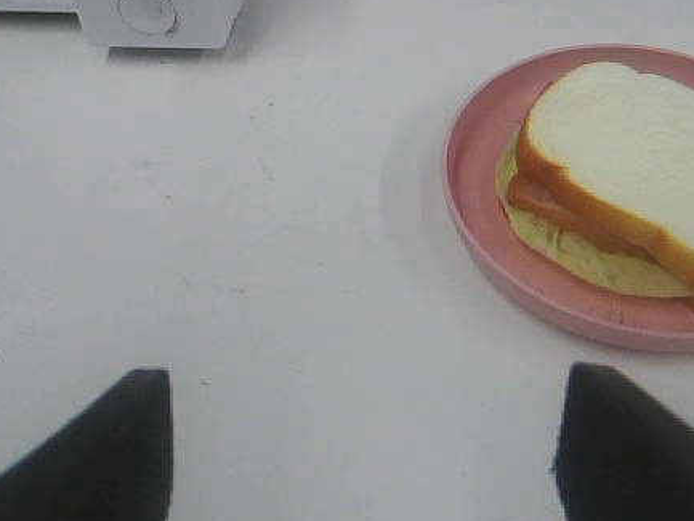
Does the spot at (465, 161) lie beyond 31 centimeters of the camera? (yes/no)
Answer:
yes
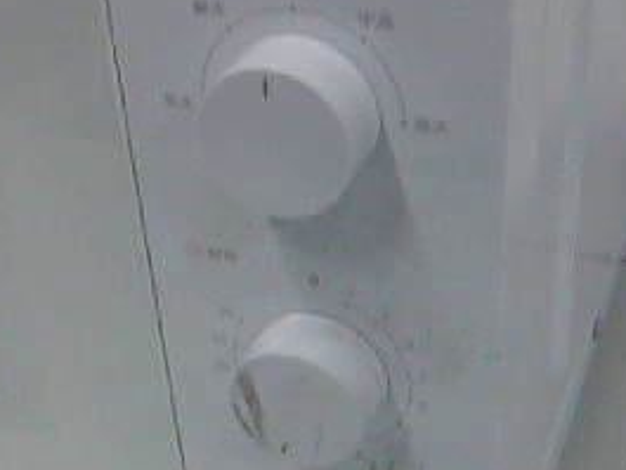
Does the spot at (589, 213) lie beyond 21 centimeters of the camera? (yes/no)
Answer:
yes
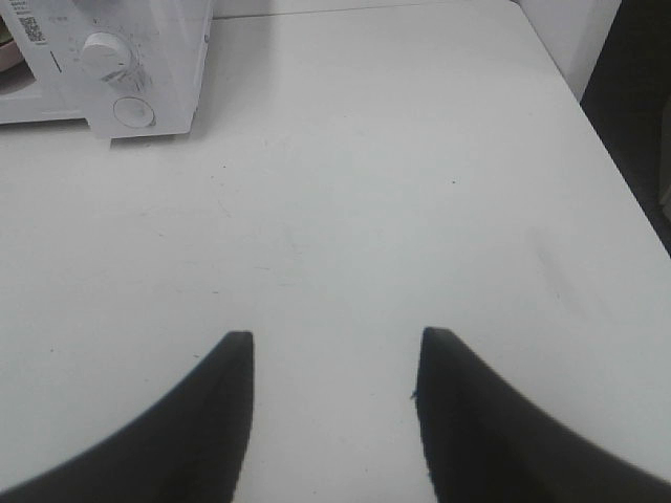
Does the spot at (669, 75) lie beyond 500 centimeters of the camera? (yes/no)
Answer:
no
